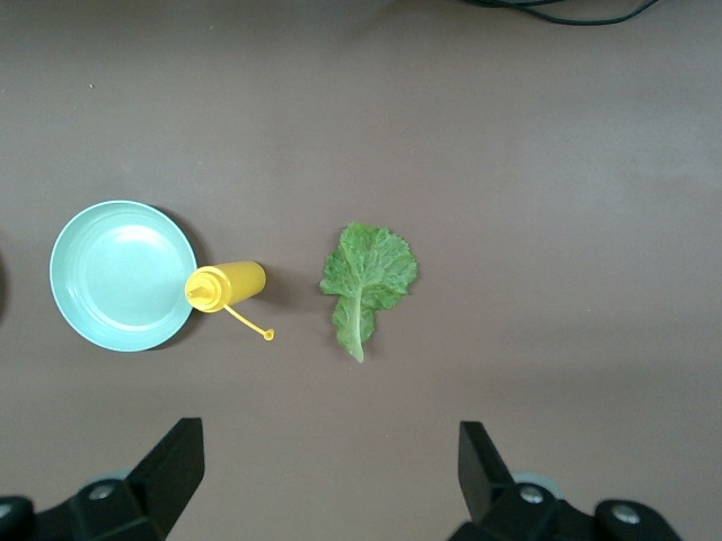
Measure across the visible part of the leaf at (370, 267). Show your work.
Actual size ≈ 13.7 cm
Edge pixels: (334, 323), (393, 234)
Apparent size = √((393 - 334)² + (323 - 234)²) = 107 px
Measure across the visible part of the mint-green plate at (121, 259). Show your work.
Actual size ≈ 19.9 cm
Edge pixels: (113, 350), (129, 202)
Apparent size = √((129 - 113)² + (350 - 202)²) = 149 px
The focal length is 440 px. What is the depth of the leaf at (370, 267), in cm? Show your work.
Distance = focal length × actual size / apparent size = 440 × 13.7 / 107 = 56.3 cm
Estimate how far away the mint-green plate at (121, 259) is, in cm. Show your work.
Distance = focal length × actual size / apparent size = 440 × 19.9 / 149 = 58.8 cm
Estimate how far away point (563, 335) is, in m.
0.563
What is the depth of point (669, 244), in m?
0.546
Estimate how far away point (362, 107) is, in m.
0.555
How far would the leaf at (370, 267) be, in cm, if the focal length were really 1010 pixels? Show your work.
Distance = focal length × actual size / apparent size = 1010 × 13.7 / 107 = 129.3 cm
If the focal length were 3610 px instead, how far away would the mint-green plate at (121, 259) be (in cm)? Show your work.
Distance = focal length × actual size / apparent size = 3610 × 19.9 / 149 = 482.1 cm
